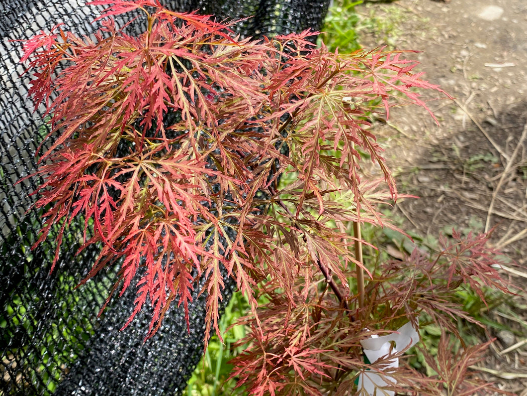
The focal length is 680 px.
(1) camera to the bamboo stake distance pls
Solution: 763 mm
(2) camera to point (323, 96) distance pls
Solution: 620 mm
(3) camera to point (83, 277) distance pls
Solution: 931 mm
(4) camera to point (178, 319) distance pls
Solution: 927 mm
(5) camera to point (279, 256) distance pls
Solution: 674 mm
(6) Determine the distance from the bamboo stake near (359, 260) to point (279, 256).
Solution: 129 mm
(7) What is the Euclidean distance between point (178, 319) and point (323, 96)?
Solution: 434 mm
